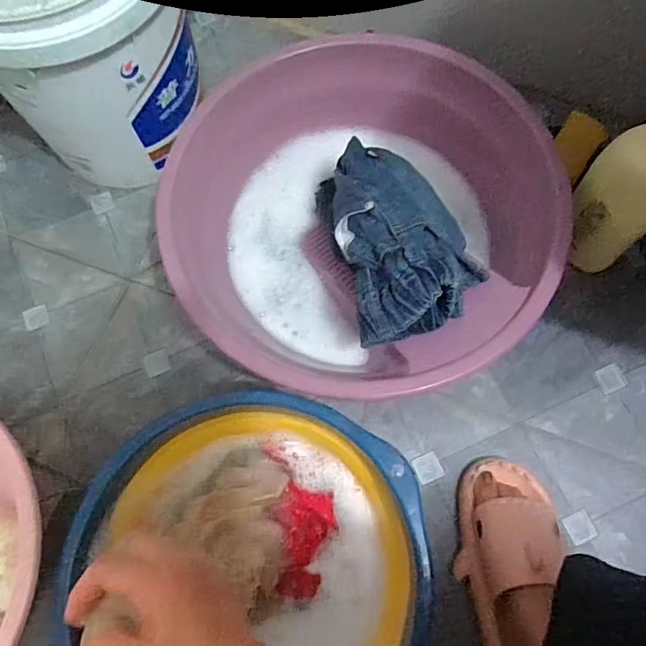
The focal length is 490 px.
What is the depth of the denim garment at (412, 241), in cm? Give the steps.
Edge pixels: (353, 136), (420, 334)
Real size ≈ 24.0 cm
Size in the image = √((420 - 353)² + (334 - 136)²) = 209 px
Distance = focal length × real size / size in the image = 490 × 24.0 / 209 = 56.3 cm
